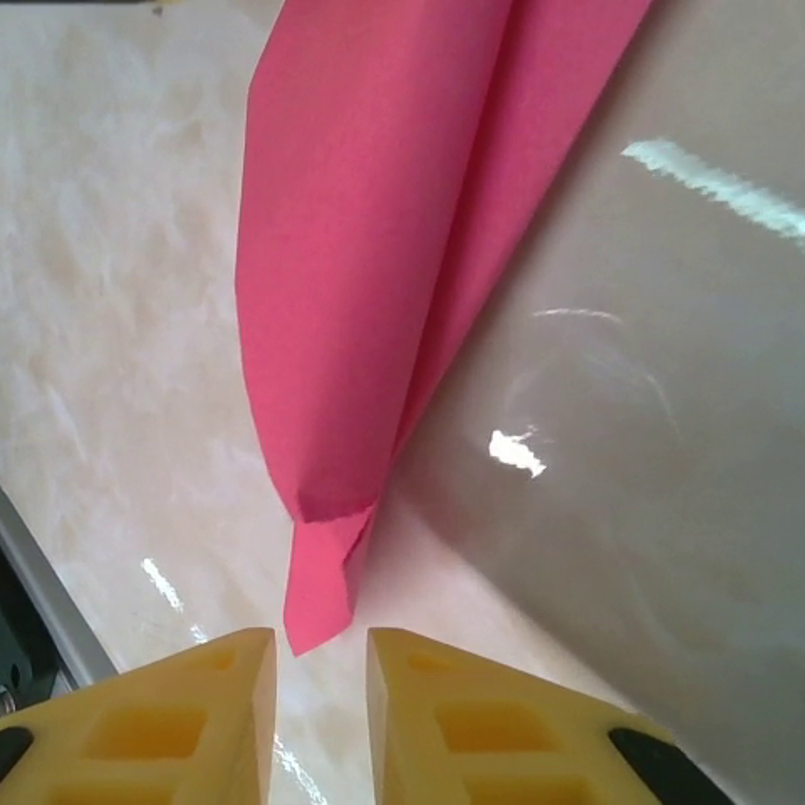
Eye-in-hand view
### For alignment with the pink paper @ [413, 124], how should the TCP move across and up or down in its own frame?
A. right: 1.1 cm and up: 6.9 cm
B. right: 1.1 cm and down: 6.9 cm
A. right: 1.1 cm and up: 6.9 cm

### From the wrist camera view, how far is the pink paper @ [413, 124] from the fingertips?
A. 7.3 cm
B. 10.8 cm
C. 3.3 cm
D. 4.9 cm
A. 7.3 cm

